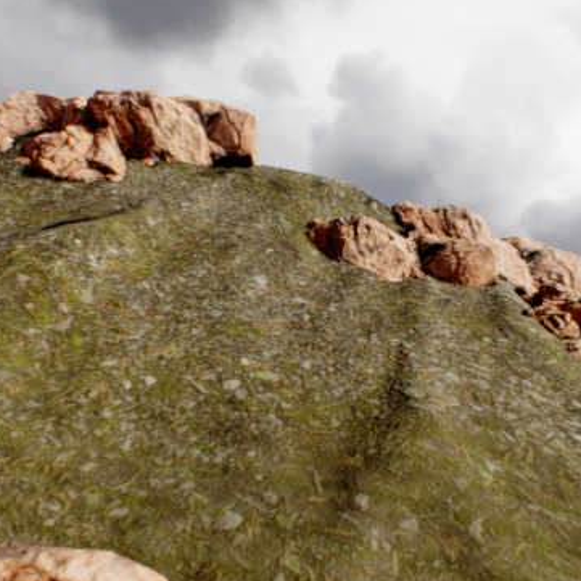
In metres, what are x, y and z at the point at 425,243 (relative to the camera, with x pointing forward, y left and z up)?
(64.89, -17.61, 5.97)

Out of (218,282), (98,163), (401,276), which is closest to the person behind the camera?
(218,282)

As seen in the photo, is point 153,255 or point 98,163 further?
point 98,163

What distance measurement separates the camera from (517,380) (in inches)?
1555

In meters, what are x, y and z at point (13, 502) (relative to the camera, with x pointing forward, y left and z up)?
(26.38, 13.16, -10.29)

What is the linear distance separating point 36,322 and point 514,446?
34481 mm

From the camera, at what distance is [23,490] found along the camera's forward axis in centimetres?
2724

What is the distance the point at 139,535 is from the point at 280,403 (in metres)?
13.1

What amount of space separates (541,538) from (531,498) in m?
3.08

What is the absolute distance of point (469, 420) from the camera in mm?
32907

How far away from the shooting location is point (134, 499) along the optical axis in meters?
27.1

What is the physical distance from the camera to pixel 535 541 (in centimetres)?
2374

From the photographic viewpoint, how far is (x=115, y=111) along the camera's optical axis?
81.4 metres

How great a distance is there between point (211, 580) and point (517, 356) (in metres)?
32.0

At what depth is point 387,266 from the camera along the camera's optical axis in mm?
61876

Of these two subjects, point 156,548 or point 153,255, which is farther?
point 153,255

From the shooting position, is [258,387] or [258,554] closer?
[258,554]

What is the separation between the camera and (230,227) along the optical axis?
218ft

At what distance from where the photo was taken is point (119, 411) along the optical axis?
3424cm

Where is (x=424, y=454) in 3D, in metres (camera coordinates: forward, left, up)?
(28.72, -7.76, -9.47)

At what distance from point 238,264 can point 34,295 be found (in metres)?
20.3

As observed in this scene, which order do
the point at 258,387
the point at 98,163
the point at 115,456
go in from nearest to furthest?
1. the point at 115,456
2. the point at 258,387
3. the point at 98,163

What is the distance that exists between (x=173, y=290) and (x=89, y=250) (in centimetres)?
838
